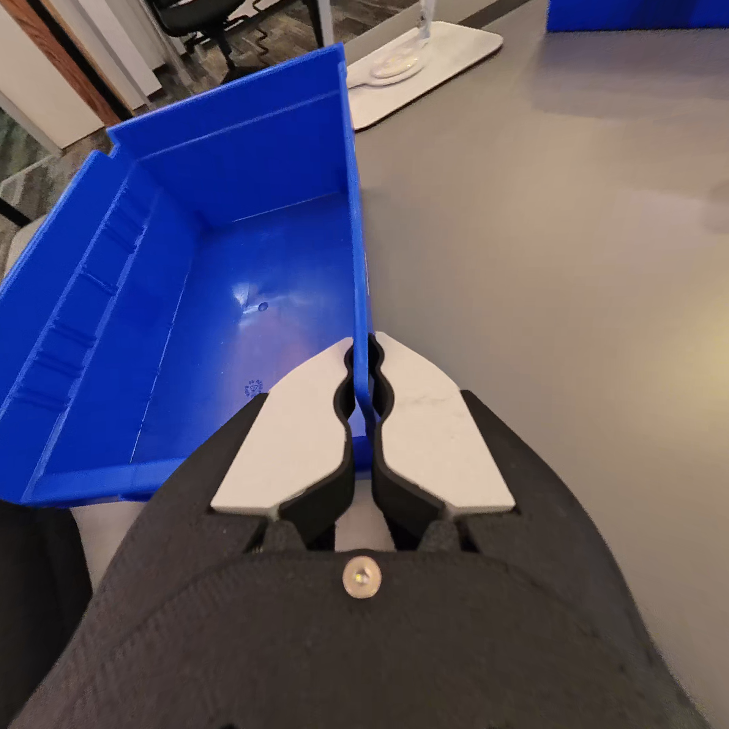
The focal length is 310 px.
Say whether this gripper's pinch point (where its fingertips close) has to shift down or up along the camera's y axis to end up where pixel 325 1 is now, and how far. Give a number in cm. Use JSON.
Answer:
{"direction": "up", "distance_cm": 37.4}

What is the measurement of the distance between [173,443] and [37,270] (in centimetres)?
13.4

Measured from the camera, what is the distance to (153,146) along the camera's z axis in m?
0.263

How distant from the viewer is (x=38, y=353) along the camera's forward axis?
179 mm

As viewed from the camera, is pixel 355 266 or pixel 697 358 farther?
pixel 697 358

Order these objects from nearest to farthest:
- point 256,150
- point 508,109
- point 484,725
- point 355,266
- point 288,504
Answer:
point 484,725
point 288,504
point 355,266
point 256,150
point 508,109

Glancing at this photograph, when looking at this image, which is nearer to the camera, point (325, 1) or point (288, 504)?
point (288, 504)

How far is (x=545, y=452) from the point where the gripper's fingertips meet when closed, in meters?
0.115

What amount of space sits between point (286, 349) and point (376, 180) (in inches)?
8.01

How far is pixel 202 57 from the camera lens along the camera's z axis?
3106 millimetres

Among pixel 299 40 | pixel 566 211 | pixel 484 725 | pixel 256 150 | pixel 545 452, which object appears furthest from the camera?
pixel 299 40

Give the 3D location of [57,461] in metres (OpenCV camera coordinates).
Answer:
(-0.178, 0.056, 0.177)

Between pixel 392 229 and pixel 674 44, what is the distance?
0.326 m

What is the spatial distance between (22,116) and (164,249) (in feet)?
13.355

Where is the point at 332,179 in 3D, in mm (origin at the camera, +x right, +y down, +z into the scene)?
(-31, -178, 295)

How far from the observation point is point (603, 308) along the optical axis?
0.630 ft

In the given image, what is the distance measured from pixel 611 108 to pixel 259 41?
4076 mm

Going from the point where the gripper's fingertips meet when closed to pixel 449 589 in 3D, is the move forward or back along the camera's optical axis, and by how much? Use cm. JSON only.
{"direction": "back", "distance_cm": 9.5}

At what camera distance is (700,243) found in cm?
19.5

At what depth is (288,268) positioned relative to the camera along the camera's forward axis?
0.274 m

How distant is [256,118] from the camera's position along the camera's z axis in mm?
252

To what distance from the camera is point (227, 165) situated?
28.1 centimetres

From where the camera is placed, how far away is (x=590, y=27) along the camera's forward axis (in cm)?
33.1

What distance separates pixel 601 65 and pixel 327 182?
0.970 ft

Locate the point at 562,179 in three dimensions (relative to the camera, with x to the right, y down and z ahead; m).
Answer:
(0.161, -0.150, 0.248)

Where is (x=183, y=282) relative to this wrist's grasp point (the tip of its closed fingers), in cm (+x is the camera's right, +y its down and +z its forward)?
(-17.4, -6.8, 15.1)

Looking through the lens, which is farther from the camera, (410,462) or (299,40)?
(299,40)
